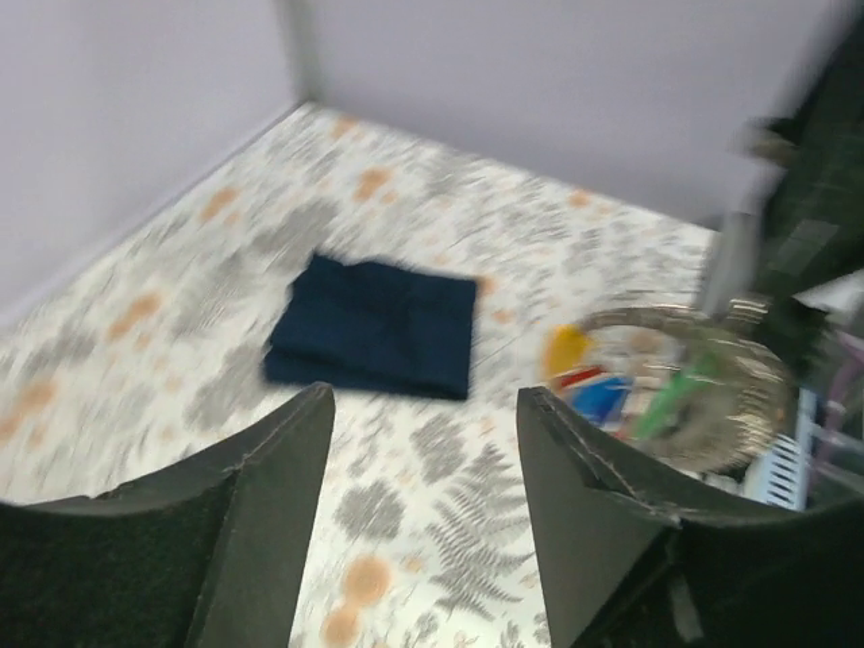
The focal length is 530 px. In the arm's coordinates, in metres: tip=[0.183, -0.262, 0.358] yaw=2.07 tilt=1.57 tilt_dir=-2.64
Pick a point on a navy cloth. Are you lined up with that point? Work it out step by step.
Navy cloth: at (370, 324)
Where the gripper would land, going straight down: (413, 631)
Error right in the image ≈ -0.053 m
Error up in the image ≈ 0.291 m
Image right, in the arm's axes = (cos(yaw), sin(yaw)) = (cos(2.07), sin(2.07)) = (-0.479, 0.878)
Image up, in the arm's axes = (-sin(yaw), cos(yaw)) = (-0.878, -0.479)
Move = error right × image right + error up × image up = -0.053 × (-0.479, 0.878) + 0.291 × (-0.878, -0.479) = (-0.230, -0.186) m
Goal = tip + move = (0.183, -0.262) + (-0.230, -0.186) = (-0.047, -0.448) m
Distance to move = √((-0.230)² + (-0.186)²) = 0.296 m
Lined up (within 0.02 m)? 0.296 ≥ 0.02, so no
